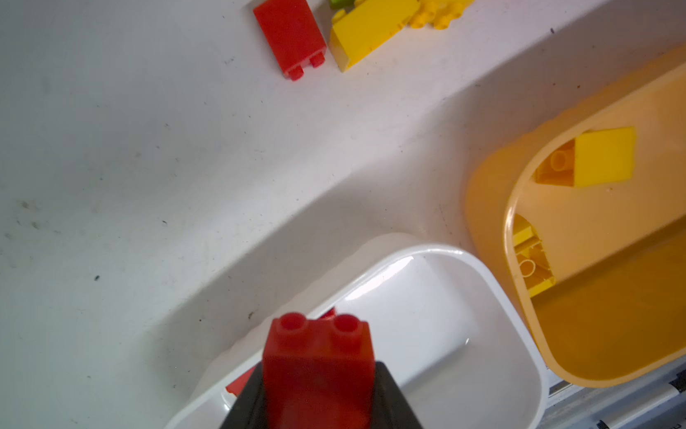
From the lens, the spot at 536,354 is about 18.2 centimetres away.
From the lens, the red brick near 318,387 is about 7.7 centimetres away.
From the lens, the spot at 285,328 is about 8.2 centimetres away.
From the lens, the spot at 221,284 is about 21.4 centimetres away.
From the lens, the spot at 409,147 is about 21.1 centimetres away.
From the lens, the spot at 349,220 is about 21.7 centimetres away.
